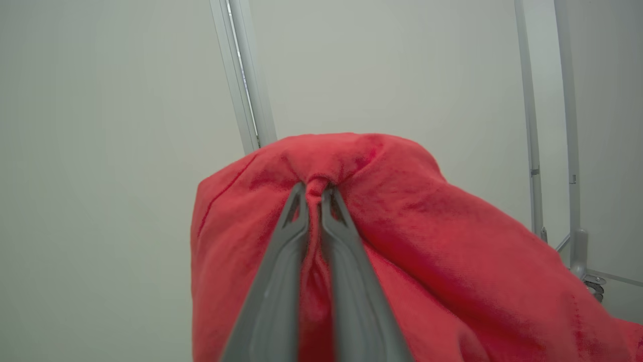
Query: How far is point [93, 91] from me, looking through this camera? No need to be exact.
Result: ~364 mm
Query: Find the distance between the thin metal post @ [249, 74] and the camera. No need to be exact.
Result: ~467 mm
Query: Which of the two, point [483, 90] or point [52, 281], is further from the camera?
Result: point [483, 90]
